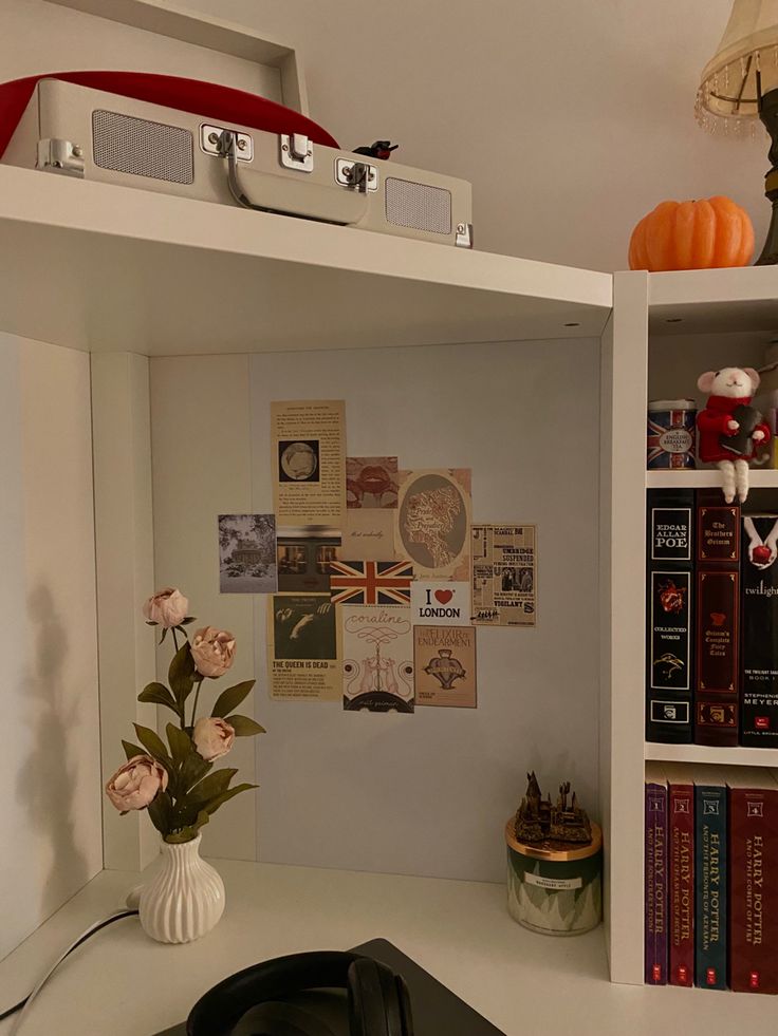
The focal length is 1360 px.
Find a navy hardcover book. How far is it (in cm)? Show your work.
Position in the image: (709, 883)
Endpoints: (709, 773), (711, 989)
Size in pixels = sqrt((711 - 709)^2 + (989 - 773)^2) = 216 px
True size: about 19.6 cm
Distance from the camera = focal length * true size / size in pixels = 1360 * 19.6 / 216 = 123.4 cm
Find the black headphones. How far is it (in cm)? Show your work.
Position in the image: (298, 977)
Endpoints: (195, 1004), (406, 992)
Size in pixels = sqrt((406 - 195)^2 + (1004 - 992)^2) = 211 px
True size: about 18.0 cm
Distance from the camera = focal length * true size / size in pixels = 1360 * 18.0 / 211 = 116.0 cm
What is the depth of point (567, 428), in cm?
140.0
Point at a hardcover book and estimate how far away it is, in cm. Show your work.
Position in the image: (669, 616)
Endpoints: (667, 740), (671, 489)
Size in pixels = sqrt((671 - 667)^2 + (740 - 489)^2) = 251 px
True size: about 22.8 cm
Distance from the camera = focal length * true size / size in pixels = 1360 * 22.8 / 251 = 123.5 cm
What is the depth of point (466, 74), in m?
1.431
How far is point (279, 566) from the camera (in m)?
1.474
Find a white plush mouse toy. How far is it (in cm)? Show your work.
Position in the image: (730, 426)
Endpoints: (728, 366), (730, 503)
Size in pixels = sqrt((730 - 728)^2 + (503 - 366)^2) = 137 px
True size: about 12.2 cm
Distance from the camera = focal length * true size / size in pixels = 1360 * 12.2 / 137 = 121.1 cm
